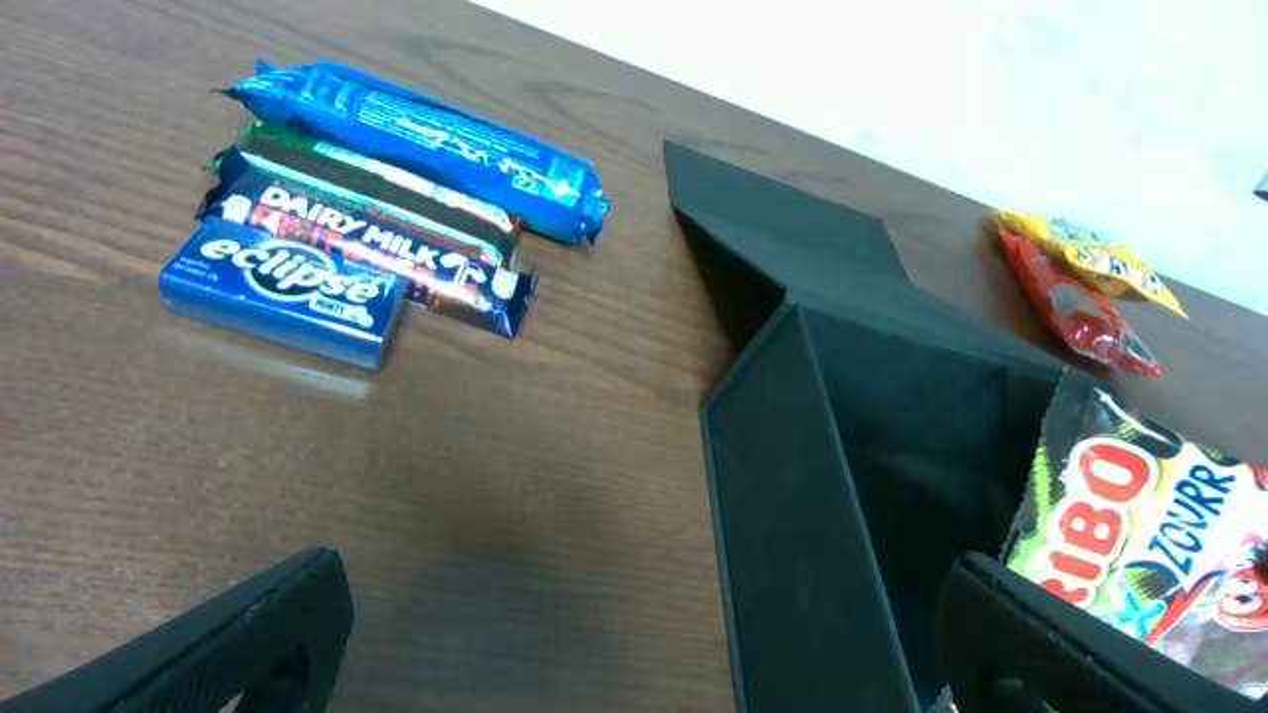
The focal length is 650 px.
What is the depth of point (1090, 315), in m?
0.530
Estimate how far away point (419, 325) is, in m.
0.281
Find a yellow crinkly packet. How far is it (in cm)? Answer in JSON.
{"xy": [1112, 268], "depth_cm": 54.9}
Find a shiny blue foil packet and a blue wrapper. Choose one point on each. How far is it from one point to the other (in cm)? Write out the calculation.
Shiny blue foil packet: pixel (319, 98), depth ≈ 29.4 cm
Blue wrapper: pixel (252, 284), depth ≈ 23.5 cm
Offset across the image ≈ 9.3 cm
Depth offset = 29.4 - 23.5 = 5.9 cm
Distance = sqrt(offset across the image^2 + depth offset^2) = sqrt(9.3^2 + 5.9^2) = 11.0 cm
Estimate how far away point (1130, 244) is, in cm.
74.1
